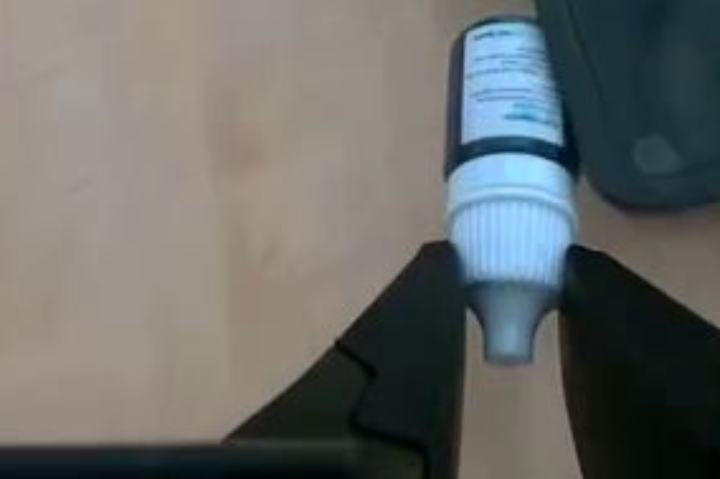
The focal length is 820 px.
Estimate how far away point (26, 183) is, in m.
0.166
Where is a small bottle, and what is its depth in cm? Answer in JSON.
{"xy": [510, 153], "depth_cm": 11.3}
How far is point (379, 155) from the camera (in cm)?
16.8
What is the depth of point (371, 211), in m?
0.163
